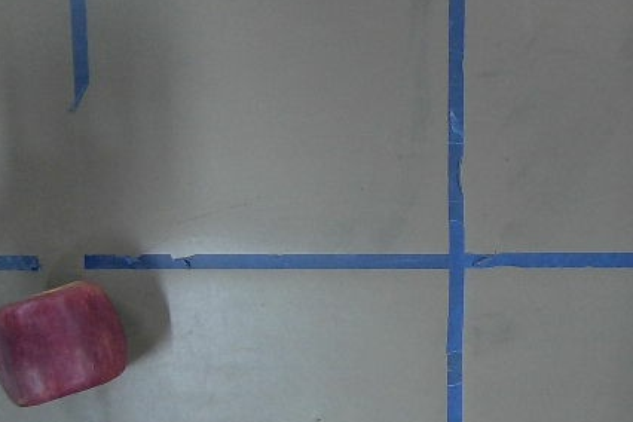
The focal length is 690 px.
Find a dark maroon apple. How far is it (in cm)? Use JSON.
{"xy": [58, 341], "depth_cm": 40.0}
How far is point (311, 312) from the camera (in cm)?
45.9
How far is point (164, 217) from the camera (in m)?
0.454
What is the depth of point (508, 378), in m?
0.461
